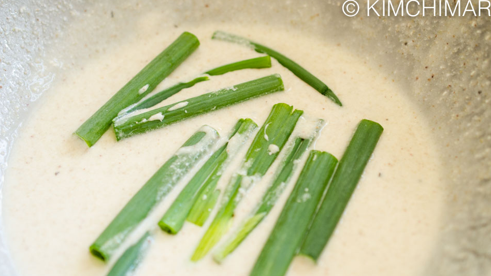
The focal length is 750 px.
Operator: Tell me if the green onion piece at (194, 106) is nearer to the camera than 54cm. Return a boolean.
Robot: True
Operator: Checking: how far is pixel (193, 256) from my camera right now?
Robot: 20.2cm
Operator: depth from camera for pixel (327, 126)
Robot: 22.7cm
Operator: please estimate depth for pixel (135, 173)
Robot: 21.9cm
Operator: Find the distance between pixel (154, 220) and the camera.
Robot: 20.9cm
